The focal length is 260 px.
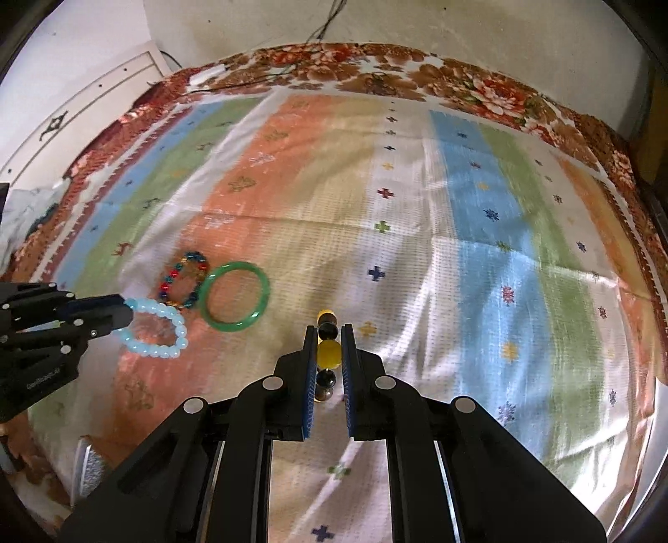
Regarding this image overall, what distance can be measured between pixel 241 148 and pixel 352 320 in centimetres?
33.8

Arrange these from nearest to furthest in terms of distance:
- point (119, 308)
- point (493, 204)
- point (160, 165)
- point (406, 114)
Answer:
point (119, 308), point (493, 204), point (160, 165), point (406, 114)

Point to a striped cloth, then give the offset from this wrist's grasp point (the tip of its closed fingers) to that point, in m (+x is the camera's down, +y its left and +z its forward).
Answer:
(479, 233), offset (-0.082, -0.166, 0.127)

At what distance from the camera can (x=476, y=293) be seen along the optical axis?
0.715 feet

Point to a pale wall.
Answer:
[439, 25]

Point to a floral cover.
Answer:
[493,90]

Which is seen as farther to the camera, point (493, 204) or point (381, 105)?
point (381, 105)

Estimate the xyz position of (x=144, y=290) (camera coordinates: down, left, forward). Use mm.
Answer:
(18, 209, 229)

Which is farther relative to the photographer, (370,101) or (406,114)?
(370,101)

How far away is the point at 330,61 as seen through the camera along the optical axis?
597 mm

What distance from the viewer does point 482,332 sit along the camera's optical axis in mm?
198

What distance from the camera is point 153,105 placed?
584 mm

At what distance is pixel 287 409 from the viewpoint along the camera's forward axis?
0.07 meters

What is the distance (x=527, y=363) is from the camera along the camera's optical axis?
179 mm

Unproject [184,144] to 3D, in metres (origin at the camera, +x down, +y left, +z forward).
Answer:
(-0.258, 0.296, 0.402)

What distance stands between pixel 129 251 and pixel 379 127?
434 mm

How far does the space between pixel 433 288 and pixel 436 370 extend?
0.248ft

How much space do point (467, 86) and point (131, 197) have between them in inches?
33.69

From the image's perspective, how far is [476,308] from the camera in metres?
0.21

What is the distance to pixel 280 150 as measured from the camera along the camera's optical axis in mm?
356
